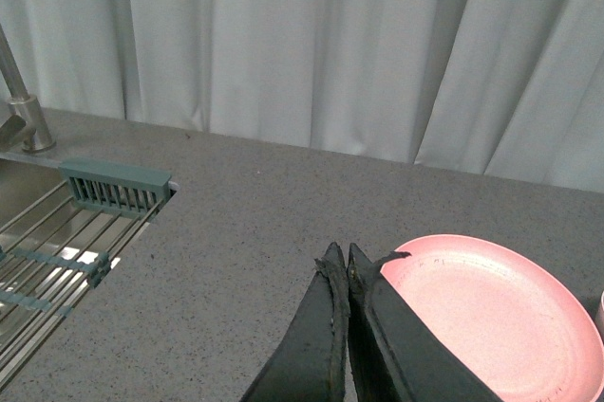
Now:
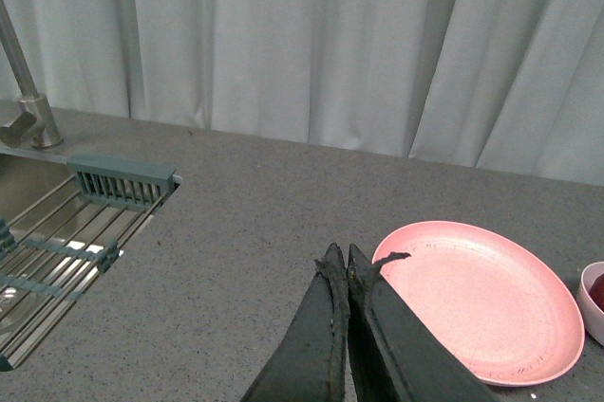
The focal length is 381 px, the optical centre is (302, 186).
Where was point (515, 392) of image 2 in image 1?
out of view
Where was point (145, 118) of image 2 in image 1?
[141, 121]
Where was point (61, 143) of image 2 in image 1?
[53, 147]
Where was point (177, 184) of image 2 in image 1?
[173, 191]
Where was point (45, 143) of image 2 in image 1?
[36, 147]
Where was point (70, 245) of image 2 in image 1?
[63, 252]
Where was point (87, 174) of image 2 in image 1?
[80, 180]
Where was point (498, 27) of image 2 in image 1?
[511, 29]
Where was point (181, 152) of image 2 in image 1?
[178, 156]
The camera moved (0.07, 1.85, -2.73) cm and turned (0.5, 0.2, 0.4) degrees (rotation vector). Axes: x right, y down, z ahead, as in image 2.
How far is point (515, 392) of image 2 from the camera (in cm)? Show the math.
In image 1: out of view, so can't triangulate
Estimated depth: about 35.4 cm
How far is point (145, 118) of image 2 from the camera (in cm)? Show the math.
In image 1: (141, 121)
Lens distortion: small
Corrected for the turn = (141, 121) rotated by (-0.5, -0.2, -0.4) degrees = (139, 125)
Parallax in y = 125 - 118 = 7 px, too small to triangulate
Estimated depth: about 84.6 cm
